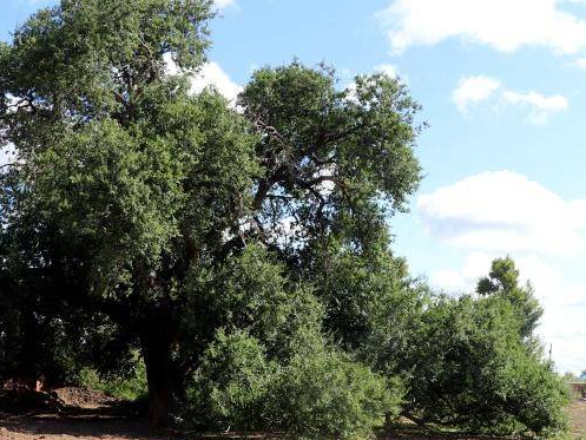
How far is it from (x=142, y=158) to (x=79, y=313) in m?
7.70

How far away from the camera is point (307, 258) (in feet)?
70.8

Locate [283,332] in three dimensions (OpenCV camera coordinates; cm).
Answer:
(-25, 284, 1848)

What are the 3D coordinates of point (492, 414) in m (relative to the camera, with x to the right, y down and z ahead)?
(5.51, 5.39, 20.64)

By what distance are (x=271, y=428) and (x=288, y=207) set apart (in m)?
7.52

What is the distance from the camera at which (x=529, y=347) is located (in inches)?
954

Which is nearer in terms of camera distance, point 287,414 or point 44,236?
point 287,414

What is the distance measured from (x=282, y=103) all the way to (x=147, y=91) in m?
4.96

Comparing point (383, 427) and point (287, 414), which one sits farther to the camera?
point (383, 427)

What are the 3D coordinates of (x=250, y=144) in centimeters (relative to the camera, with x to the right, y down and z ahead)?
(-110, -196, 1863)

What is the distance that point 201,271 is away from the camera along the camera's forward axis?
17.9m

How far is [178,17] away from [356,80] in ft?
17.8

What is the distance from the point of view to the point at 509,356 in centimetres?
2089

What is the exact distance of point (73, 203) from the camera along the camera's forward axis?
1524cm

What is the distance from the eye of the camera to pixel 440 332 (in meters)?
21.0

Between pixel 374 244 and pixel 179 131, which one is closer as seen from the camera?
pixel 179 131

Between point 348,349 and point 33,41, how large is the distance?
11.6 m

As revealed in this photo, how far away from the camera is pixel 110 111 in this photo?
17.2m

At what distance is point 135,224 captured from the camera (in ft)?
49.7

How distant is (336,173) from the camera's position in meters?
21.5

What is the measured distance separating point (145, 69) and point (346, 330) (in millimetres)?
9305
